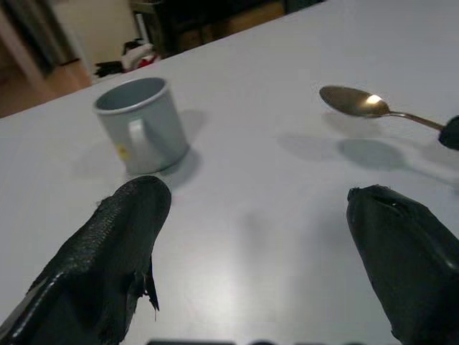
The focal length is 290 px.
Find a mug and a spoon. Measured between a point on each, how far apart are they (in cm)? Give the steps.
Mug: pixel (140, 122), depth ≈ 27.3 cm
Spoon: pixel (356, 103), depth ≈ 25.7 cm
Offset across the image ≈ 19.5 cm
Depth offset = 27.3 - 25.7 = 1.6 cm
Distance = √(offset across the image² + depth offset²) = √(19.5² + 1.6²) = 19.6 cm
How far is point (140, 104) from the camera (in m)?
0.266
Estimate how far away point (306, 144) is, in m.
0.301
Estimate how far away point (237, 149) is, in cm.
31.9
